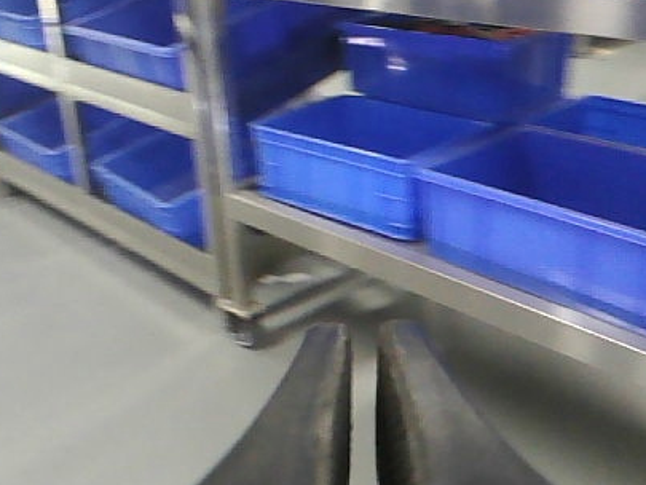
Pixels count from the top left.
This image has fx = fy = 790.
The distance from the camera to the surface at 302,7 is 184 cm.
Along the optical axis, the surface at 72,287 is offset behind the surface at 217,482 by 212 cm.
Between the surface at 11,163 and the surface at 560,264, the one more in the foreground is the surface at 560,264.
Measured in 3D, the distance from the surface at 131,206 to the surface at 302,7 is 72 cm.
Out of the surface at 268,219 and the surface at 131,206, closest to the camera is the surface at 268,219.
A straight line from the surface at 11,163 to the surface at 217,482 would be 281 cm long.
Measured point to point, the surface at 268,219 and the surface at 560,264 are 67 cm apart.
